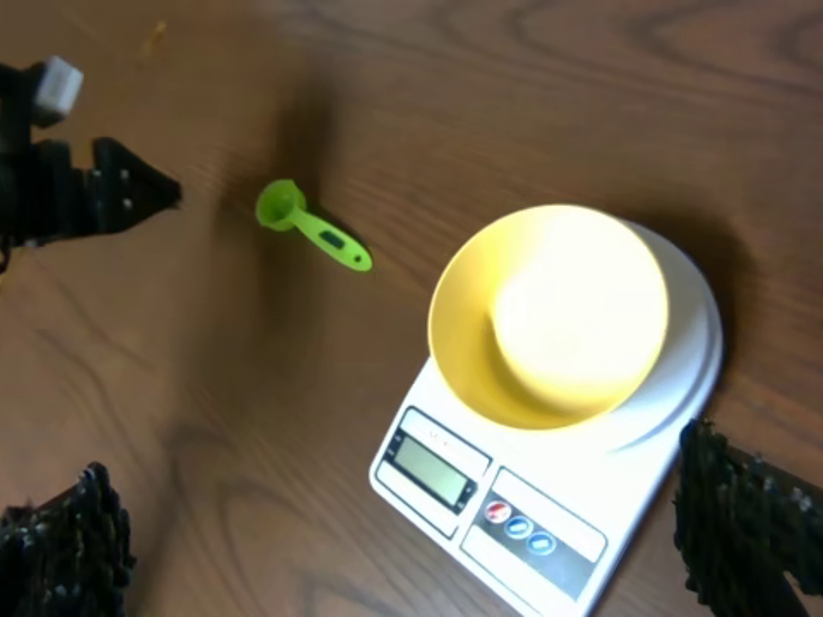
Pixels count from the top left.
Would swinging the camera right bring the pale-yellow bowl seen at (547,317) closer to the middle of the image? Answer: yes
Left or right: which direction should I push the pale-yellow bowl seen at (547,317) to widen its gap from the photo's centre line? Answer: right
